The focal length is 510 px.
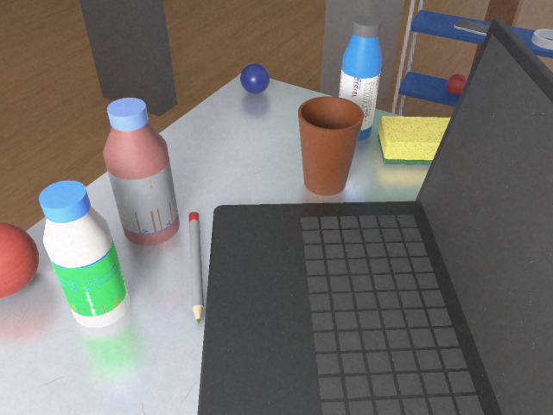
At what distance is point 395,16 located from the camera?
201.1cm

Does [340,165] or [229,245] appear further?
[340,165]

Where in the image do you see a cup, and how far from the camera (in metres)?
(328, 144), 0.488 metres

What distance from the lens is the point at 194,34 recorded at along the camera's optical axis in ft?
9.106

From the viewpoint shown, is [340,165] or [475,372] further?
[340,165]

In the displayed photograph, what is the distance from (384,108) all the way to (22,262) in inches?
77.91

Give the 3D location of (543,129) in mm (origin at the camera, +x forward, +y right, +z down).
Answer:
(320, 171, -50)

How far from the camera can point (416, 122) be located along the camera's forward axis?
595mm

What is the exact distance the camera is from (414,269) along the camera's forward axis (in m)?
0.446

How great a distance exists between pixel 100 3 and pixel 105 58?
23.1 centimetres

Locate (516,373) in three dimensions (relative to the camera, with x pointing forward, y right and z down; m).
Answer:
(0.327, 0.156, 0.108)

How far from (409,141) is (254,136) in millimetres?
186

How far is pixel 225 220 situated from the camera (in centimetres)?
49.2

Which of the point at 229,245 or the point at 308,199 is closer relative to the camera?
the point at 229,245

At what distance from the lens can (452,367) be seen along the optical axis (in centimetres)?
37.3

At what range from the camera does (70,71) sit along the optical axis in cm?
243.5

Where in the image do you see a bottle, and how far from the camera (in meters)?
(83,255), 0.363 meters

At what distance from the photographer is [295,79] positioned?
2400 mm

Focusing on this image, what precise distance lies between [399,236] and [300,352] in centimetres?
15.7

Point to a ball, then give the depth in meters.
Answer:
[255, 79], 0.672 meters
